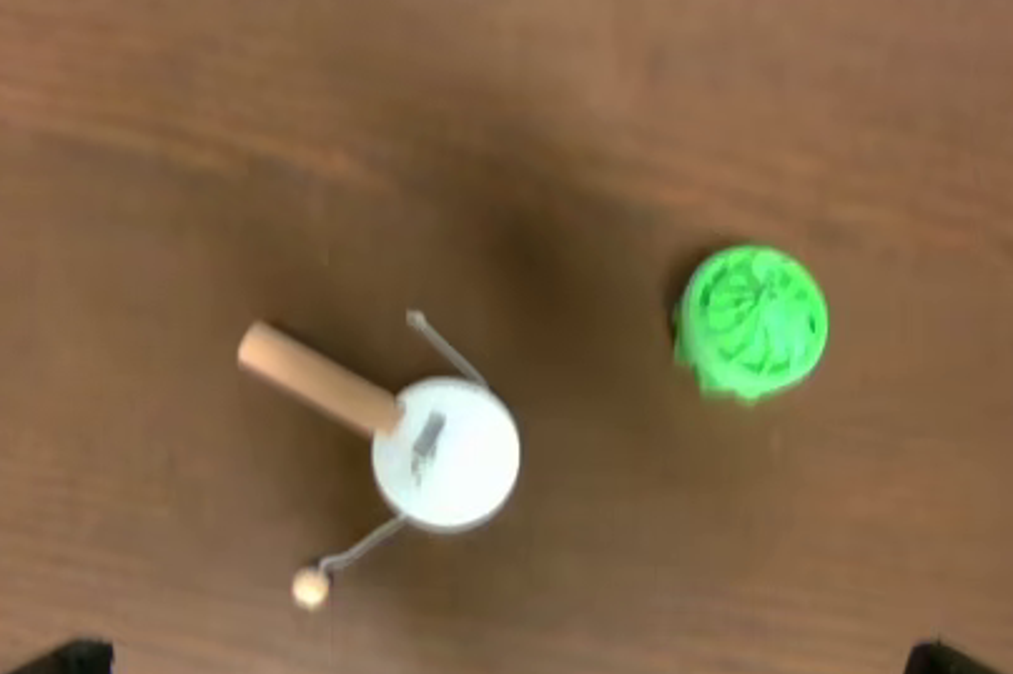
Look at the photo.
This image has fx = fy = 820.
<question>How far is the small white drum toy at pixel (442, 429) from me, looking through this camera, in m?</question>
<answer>0.278 m</answer>
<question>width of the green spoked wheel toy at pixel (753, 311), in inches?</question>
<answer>2.0 in</answer>
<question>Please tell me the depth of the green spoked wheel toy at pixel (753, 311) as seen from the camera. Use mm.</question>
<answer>280 mm</answer>
